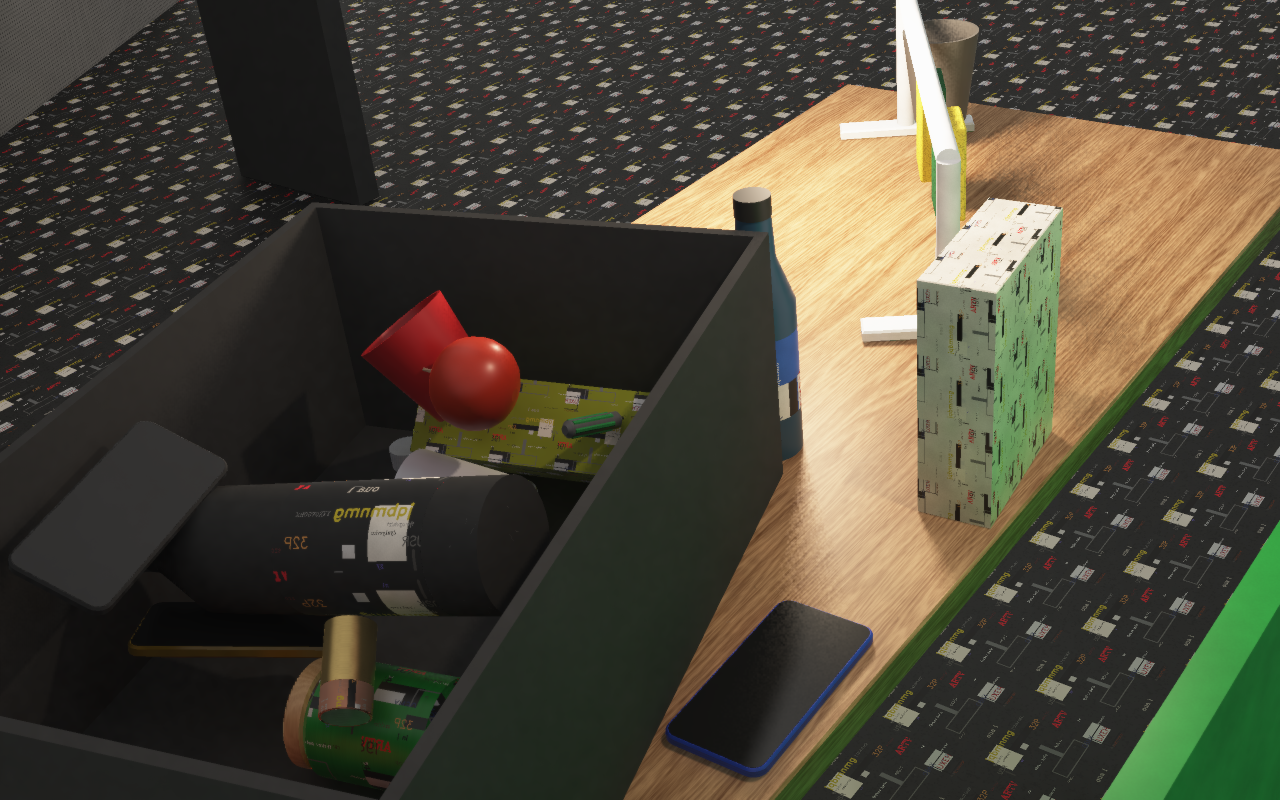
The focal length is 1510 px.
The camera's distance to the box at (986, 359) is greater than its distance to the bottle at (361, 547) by 0.149 m.
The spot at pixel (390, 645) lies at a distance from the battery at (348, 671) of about 0.184 m.
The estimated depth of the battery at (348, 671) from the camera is 0.922 m.
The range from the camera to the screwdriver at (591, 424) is 1.118 m.
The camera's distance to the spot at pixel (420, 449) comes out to 1.169 m.
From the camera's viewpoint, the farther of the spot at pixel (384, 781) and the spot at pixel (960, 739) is the spot at pixel (960, 739).
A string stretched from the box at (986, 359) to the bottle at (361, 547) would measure 0.462 m.
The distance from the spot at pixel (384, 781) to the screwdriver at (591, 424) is 0.307 m.
